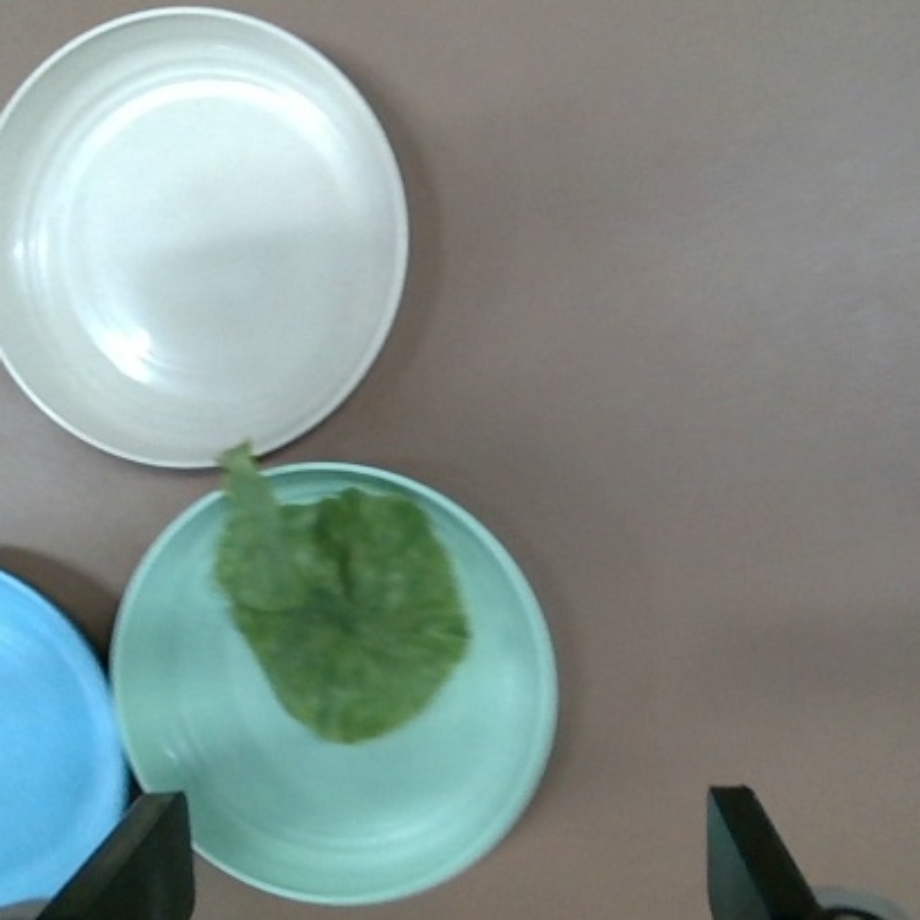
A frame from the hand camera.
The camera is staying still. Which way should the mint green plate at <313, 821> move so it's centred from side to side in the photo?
right

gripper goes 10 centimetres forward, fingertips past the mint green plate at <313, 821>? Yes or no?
no

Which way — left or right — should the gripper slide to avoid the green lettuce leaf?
right

